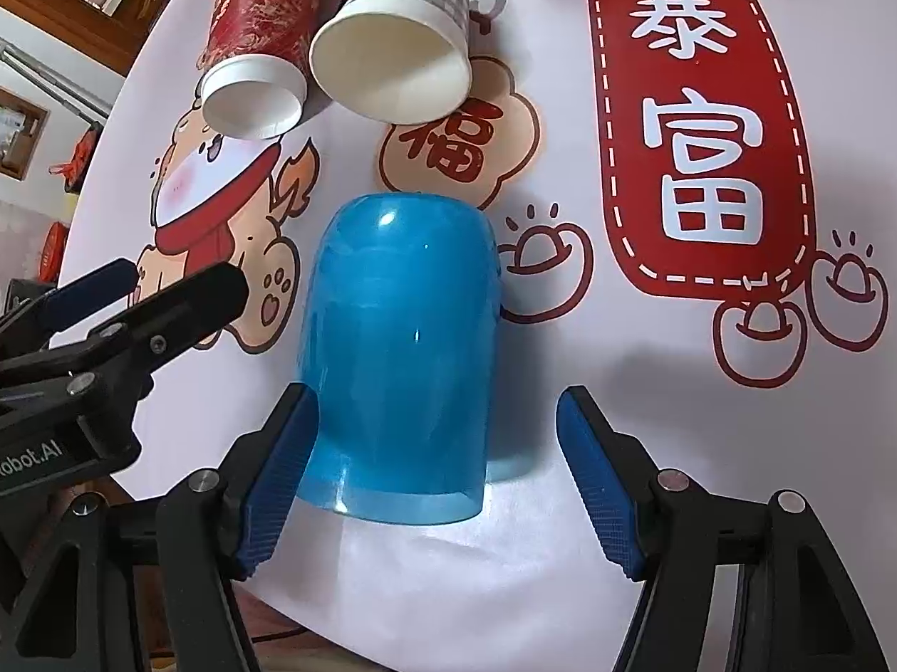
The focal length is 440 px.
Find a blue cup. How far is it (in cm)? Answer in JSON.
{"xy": [403, 302], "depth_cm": 12.2}
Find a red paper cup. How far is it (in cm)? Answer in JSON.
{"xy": [253, 87], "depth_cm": 21.0}
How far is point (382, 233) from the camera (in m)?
0.128
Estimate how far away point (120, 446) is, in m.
0.063
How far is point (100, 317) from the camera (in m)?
0.329
